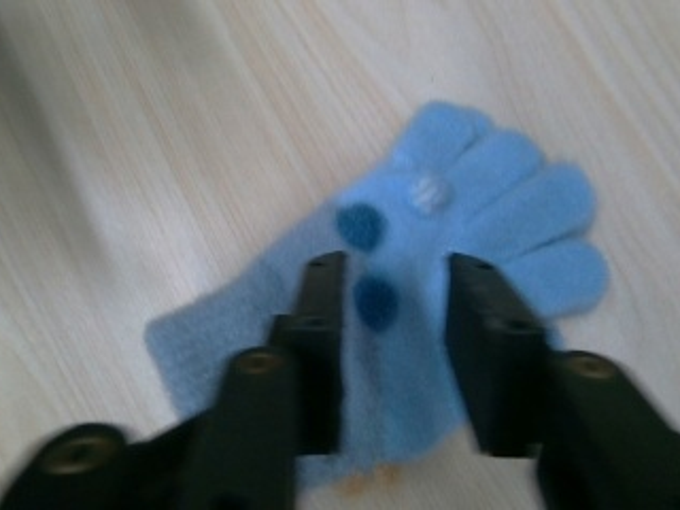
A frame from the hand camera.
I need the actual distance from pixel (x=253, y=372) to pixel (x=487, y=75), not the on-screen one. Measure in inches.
5.2
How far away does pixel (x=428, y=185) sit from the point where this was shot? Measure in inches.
5.2
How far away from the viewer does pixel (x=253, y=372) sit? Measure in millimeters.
67
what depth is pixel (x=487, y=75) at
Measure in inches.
6.1
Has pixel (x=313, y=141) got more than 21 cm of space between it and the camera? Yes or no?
no
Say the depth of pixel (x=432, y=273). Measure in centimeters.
11.9
